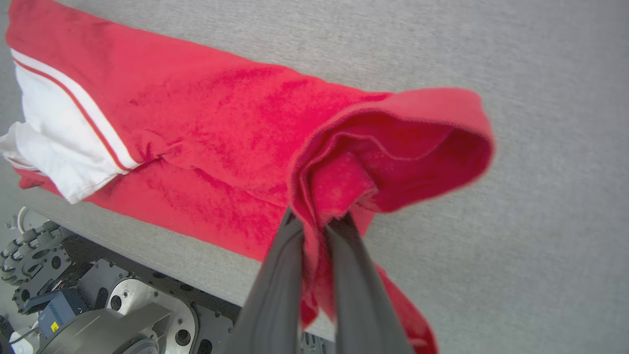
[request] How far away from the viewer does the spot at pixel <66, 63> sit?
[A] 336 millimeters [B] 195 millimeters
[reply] [B]
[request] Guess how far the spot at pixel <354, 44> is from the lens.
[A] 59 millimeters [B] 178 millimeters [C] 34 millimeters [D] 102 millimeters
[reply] [B]
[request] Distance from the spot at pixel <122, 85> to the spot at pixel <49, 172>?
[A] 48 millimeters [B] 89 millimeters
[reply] [B]
